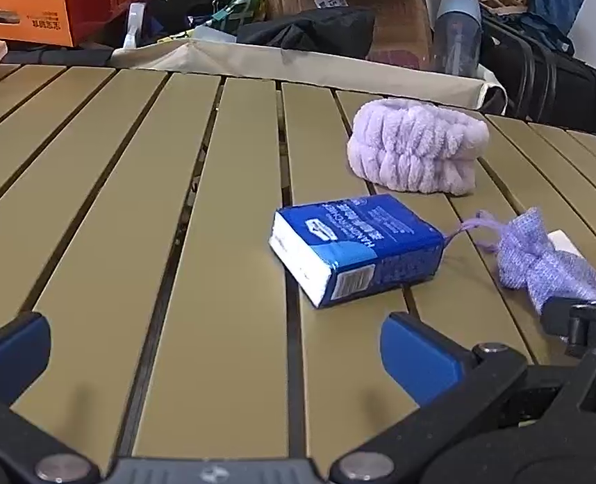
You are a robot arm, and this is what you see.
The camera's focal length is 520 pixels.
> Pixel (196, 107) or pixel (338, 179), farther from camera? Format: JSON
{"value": "pixel (196, 107)"}
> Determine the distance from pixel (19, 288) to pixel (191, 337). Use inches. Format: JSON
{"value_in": 3.4}
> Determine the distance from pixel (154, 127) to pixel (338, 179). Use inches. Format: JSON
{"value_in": 6.1}
